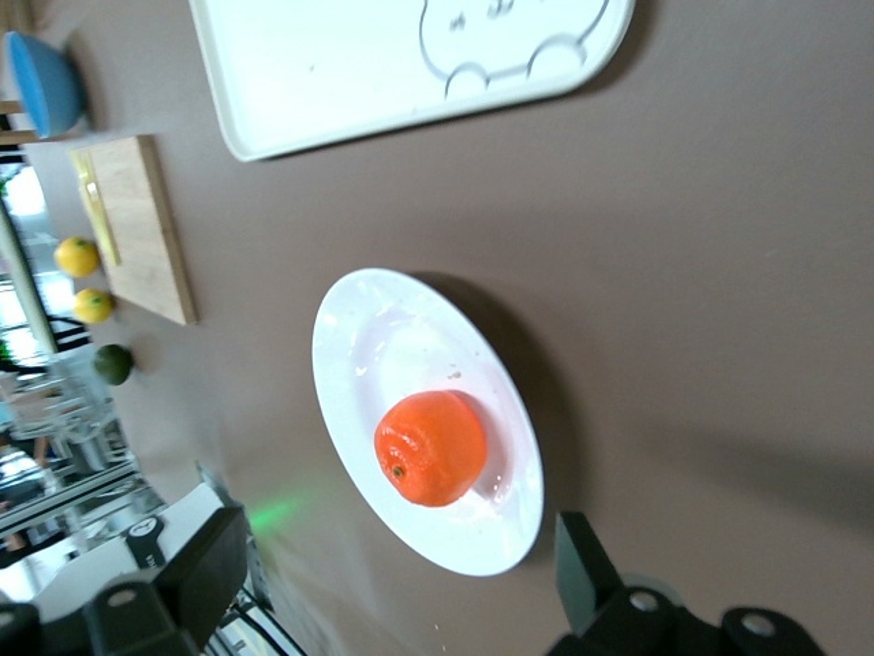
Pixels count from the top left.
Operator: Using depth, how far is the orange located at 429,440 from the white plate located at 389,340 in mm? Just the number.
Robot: 96
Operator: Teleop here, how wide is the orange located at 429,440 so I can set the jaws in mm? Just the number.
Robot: 67
